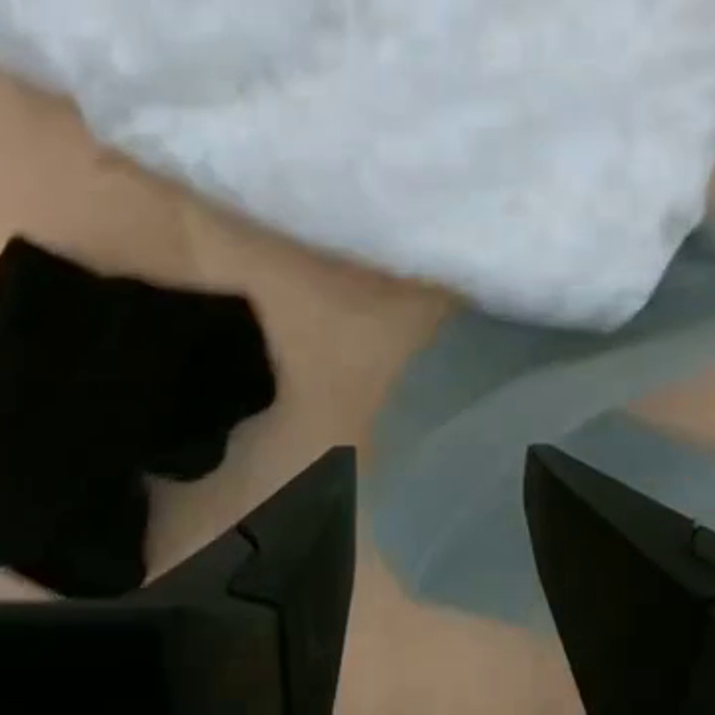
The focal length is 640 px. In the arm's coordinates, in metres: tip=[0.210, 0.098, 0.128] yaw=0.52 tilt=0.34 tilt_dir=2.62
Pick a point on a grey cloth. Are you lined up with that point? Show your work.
Grey cloth: at (535, 429)
Spot straight below the gripper: (465, 392)
Gap right in the picture ~ 0.024 m
Gap up in the picture ~ -0.010 m
Picture right, in the arm's axes = (cos(yaw), sin(yaw)) = (cos(0.52), sin(0.52)) = (0.868, 0.497)
Picture up, in the arm's axes = (-sin(yaw), cos(yaw)) = (-0.497, 0.868)
Move = gap right * picture right + gap up * picture up = 0.024 * (0.868, 0.497) + (-0.010) * (-0.497, 0.868) = (0.026, 0.003) m
Goal = tip + move = (0.210, 0.098) + (0.026, 0.003) = (0.236, 0.101) m
Distance to move = sqrt(0.026**2 + 0.003**2) = 0.026 m
Lined up (within 0.02 m)? 0.026 >= 0.02, so no
